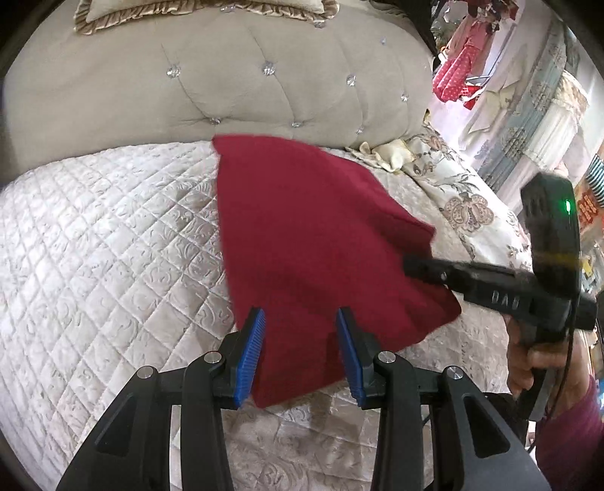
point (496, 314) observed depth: 296 millimeters
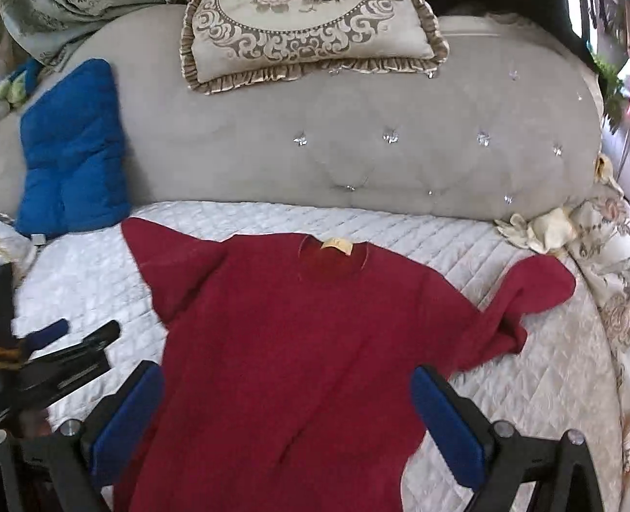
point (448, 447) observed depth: 72 millimeters
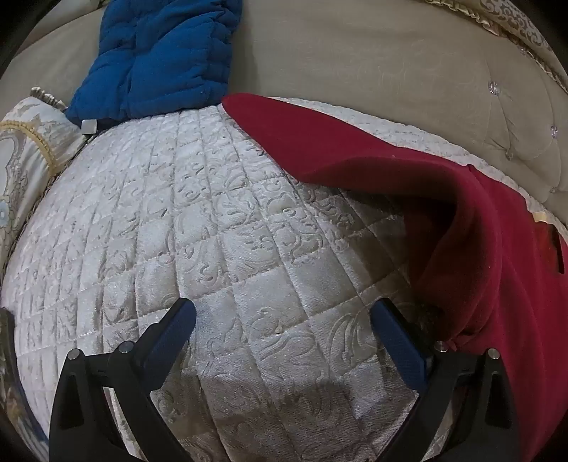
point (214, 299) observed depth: 106 millimeters
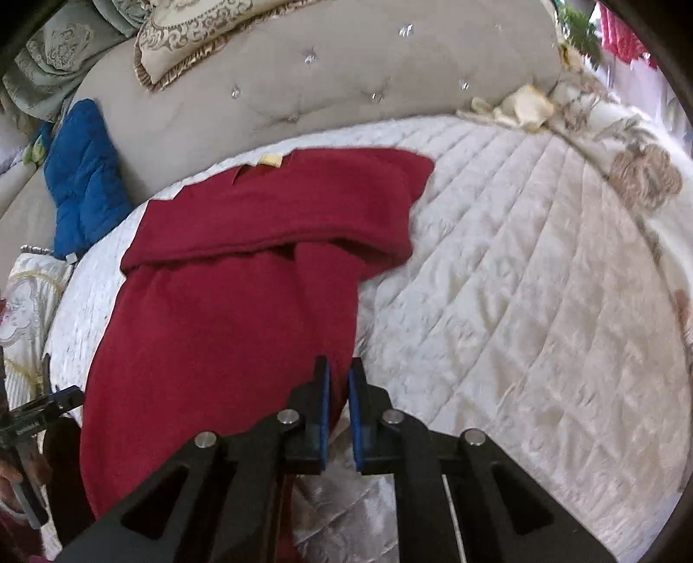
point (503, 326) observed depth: 130 millimeters
